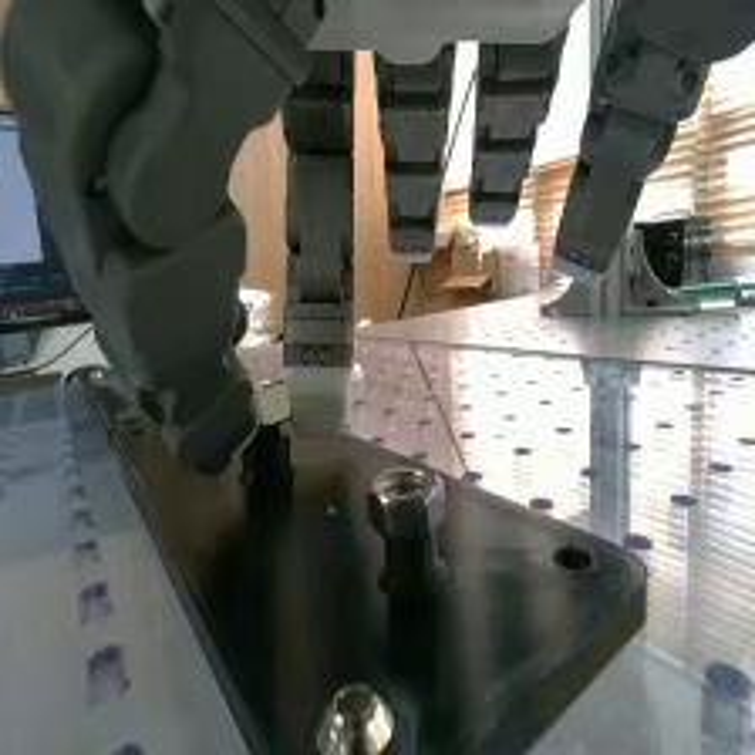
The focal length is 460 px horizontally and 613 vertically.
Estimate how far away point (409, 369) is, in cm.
29.9
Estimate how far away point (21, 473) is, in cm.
18.7
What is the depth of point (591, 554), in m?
0.087
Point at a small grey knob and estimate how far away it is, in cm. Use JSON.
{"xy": [358, 722], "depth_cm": 5.7}
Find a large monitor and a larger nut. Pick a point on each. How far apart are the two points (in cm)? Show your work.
Large monitor: pixel (35, 284), depth: about 87.4 cm
Larger nut: pixel (406, 500), depth: about 7.9 cm
Offset in the image plane: about 68.2 cm
Depth offset = 87.4 - 7.9 = 79.5 cm
Straight-line distance = sqrt(offset in the image plane^2 + depth offset^2) = sqrt(68.2^2 + 79.5^2) = 104.7 cm
